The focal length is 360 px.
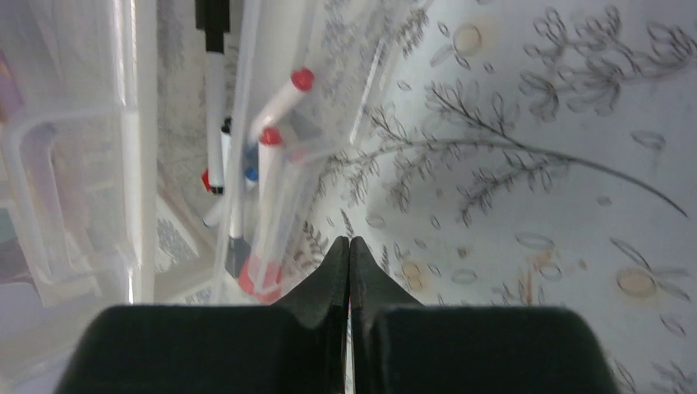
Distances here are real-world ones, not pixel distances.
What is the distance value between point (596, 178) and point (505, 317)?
9.2 cm

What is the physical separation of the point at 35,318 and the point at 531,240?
207 mm

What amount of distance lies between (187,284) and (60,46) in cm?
17.5

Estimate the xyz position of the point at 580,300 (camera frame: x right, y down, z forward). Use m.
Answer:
(0.074, 0.032, 0.114)

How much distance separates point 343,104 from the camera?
15.6cm

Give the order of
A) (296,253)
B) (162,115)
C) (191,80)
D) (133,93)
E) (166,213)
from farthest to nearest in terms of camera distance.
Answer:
(166,213)
(162,115)
(191,80)
(296,253)
(133,93)

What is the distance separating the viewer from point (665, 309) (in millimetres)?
100

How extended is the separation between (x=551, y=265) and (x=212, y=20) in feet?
0.60

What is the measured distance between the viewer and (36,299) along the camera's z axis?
151 millimetres

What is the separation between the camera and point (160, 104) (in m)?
0.27

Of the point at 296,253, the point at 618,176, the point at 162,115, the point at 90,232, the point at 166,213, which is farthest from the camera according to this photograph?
the point at 166,213

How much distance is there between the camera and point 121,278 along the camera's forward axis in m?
0.18

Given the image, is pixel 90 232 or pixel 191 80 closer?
pixel 90 232

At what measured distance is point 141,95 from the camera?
12.4cm

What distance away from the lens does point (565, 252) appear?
0.11 m

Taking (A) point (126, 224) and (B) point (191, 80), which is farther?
(B) point (191, 80)

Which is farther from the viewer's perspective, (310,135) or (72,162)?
(310,135)

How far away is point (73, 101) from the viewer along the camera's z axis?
0.12 meters

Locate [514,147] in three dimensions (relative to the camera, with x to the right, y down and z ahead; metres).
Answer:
(0.053, -0.017, 0.115)

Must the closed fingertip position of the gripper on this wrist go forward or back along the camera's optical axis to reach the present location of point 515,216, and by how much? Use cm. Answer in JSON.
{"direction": "back", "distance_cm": 2.9}

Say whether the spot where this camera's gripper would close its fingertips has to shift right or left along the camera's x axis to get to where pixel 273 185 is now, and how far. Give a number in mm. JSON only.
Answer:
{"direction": "left", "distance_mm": 36}

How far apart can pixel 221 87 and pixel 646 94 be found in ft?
0.58

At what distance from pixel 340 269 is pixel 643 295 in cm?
8.8

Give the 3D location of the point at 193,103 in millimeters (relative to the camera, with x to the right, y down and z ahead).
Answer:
(-108, -66, 241)

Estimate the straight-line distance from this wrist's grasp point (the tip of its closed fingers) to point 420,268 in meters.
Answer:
0.03

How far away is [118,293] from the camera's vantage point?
0.599ft

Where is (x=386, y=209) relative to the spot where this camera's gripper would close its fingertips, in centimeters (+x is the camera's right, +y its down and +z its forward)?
(1.6, -1.4, 0.7)
